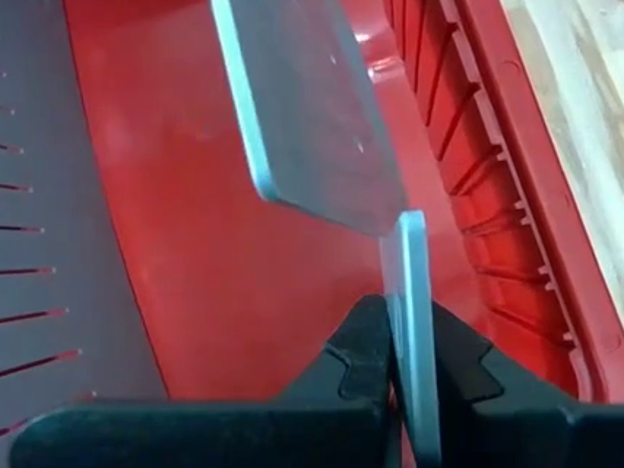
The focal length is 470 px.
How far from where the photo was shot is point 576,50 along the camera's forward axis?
0.403 metres

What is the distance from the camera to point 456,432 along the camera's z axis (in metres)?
0.062

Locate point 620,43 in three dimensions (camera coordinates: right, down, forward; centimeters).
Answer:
(27.5, -17.1, 39.5)

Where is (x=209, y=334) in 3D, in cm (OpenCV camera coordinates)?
(-8.6, 8.5, 41.2)

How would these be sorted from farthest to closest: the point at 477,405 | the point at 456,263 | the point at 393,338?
the point at 456,263, the point at 393,338, the point at 477,405

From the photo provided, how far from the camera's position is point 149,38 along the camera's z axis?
453mm

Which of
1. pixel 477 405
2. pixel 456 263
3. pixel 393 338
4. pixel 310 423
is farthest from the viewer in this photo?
pixel 456 263

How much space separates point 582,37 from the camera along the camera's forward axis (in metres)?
0.402

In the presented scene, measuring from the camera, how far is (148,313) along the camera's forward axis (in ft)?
1.395

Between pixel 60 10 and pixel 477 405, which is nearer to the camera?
pixel 477 405

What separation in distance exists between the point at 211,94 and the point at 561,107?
1.034 feet

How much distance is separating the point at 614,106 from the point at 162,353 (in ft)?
1.477

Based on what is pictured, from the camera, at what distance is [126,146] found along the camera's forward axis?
0.449 m

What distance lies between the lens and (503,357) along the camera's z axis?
0.221ft

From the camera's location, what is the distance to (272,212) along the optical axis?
41.1 cm

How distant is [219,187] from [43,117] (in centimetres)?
15.6

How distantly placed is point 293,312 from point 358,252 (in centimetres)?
7.4

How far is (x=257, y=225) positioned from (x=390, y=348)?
1.129ft

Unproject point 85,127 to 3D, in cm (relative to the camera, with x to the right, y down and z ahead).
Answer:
(-20.9, -9.9, 45.6)

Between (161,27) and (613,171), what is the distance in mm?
431

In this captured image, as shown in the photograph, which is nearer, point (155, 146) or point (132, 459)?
point (132, 459)

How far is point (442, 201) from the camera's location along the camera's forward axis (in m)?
0.365

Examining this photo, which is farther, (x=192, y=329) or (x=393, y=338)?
(x=192, y=329)
